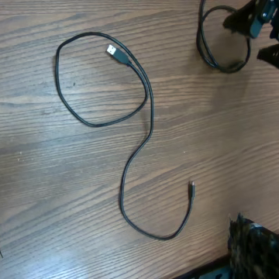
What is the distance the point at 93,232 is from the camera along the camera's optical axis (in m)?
0.413

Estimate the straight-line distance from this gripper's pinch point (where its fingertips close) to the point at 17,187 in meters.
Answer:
0.323

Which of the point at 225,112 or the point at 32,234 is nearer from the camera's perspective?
the point at 32,234

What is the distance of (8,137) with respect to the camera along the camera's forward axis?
35.8 centimetres

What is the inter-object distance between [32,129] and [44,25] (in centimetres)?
16.3

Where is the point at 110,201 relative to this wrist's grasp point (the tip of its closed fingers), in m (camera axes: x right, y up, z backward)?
(-0.039, -0.070, -0.330)

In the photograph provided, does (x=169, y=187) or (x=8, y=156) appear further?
(x=169, y=187)

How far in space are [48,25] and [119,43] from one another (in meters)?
0.118

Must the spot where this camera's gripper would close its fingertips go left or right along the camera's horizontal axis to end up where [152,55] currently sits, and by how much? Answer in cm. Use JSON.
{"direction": "right", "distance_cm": 3.4}

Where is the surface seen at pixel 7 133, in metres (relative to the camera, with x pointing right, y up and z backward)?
(-0.197, 0.010, -0.357)

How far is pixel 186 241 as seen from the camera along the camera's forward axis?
486mm

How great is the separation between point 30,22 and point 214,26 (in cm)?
34.3

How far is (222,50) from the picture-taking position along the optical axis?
20.28 inches

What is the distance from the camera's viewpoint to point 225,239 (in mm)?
524

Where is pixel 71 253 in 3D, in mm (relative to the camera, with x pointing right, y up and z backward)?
(-111, -185, -398)

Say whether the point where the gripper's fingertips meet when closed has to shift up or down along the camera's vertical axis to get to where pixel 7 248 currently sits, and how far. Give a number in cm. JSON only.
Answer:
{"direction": "down", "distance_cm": 13.1}

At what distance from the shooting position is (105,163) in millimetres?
420

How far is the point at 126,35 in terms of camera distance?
0.433 meters

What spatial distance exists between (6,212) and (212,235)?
38.3 cm

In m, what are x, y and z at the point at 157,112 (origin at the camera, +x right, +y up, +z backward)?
(0.031, 0.049, -0.459)

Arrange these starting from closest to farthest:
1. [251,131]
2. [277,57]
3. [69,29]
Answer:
[69,29]
[277,57]
[251,131]

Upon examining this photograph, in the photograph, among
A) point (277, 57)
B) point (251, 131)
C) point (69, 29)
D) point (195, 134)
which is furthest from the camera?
point (251, 131)

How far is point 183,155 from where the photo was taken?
482 millimetres

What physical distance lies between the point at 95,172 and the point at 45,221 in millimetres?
109

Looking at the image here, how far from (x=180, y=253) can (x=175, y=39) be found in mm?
398

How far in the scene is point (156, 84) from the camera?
0.457 m

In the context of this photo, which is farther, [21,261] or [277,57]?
[277,57]
